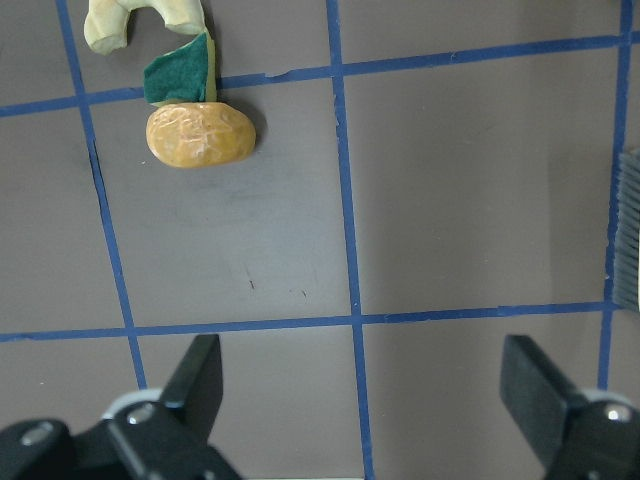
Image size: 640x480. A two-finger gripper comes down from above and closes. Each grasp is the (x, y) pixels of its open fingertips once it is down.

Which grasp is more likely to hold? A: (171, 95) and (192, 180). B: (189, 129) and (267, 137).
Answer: A

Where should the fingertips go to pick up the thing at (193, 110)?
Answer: [[202, 92], [206, 179]]

